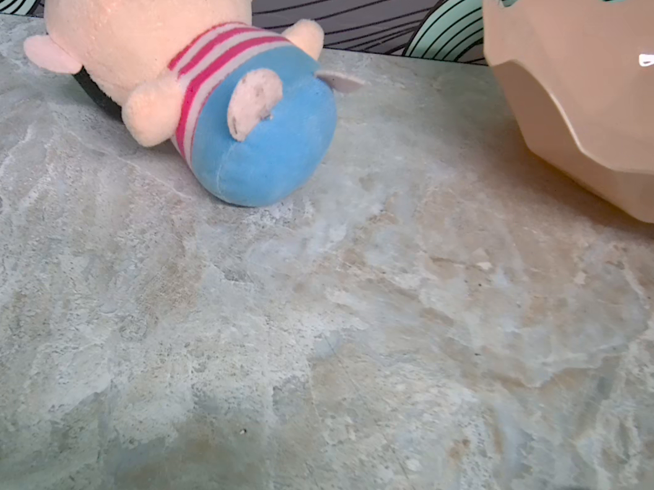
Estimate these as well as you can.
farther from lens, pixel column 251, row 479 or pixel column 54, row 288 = pixel column 54, row 288
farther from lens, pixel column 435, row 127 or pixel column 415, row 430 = pixel column 435, row 127
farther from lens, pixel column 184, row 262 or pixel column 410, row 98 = pixel column 410, row 98
